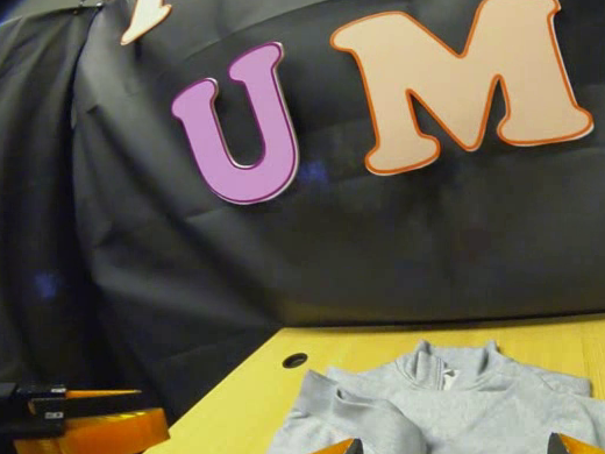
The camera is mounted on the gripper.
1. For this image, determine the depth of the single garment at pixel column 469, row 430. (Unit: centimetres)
Looks like 33.0 centimetres.
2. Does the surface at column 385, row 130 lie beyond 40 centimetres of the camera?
yes
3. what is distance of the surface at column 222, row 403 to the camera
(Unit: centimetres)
About 60.9 centimetres from the camera.
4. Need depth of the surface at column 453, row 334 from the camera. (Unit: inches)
It's about 23.3 inches away.
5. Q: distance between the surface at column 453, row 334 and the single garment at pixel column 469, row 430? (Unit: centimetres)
27.9 centimetres or so.
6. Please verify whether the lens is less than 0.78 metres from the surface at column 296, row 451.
yes
